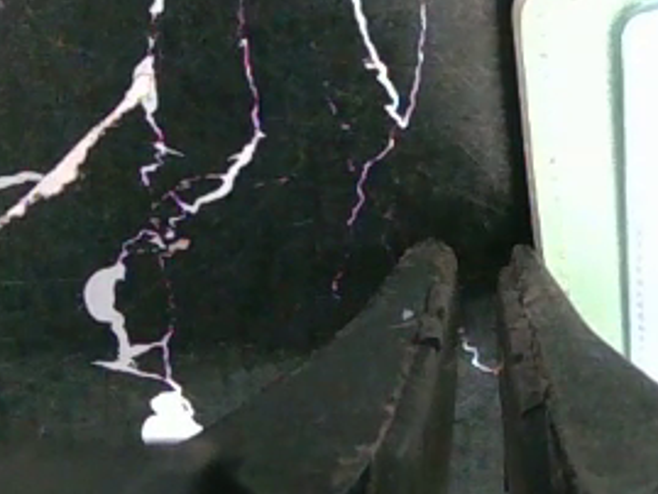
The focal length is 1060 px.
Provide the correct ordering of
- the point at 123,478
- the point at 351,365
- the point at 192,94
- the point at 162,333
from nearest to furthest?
the point at 123,478
the point at 351,365
the point at 192,94
the point at 162,333

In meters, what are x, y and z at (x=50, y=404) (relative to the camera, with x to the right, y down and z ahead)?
(-0.039, 0.022, 0.162)

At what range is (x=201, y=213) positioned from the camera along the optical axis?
0.14m

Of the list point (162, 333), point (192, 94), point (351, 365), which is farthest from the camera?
point (162, 333)

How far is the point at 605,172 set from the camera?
13.8 cm

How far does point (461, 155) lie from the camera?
0.14 meters

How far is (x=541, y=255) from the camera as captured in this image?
14.5 cm

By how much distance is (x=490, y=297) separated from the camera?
15.4 cm

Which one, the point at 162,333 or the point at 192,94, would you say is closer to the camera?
the point at 192,94

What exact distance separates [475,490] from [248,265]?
5.8cm

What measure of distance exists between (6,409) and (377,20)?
0.08 m

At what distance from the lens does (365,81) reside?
0.439 feet

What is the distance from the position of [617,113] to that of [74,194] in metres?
0.07

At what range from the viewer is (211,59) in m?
0.13

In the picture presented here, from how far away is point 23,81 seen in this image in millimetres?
133

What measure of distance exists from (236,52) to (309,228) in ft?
0.09

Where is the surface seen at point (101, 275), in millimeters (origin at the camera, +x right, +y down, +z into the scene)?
(-30, 3, 150)

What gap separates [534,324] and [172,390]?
69mm

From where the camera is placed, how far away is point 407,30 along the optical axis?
13.0 cm

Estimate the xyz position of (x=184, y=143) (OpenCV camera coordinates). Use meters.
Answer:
(-0.018, -0.013, 0.138)

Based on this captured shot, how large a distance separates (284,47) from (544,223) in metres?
0.04

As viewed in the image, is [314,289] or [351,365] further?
[314,289]
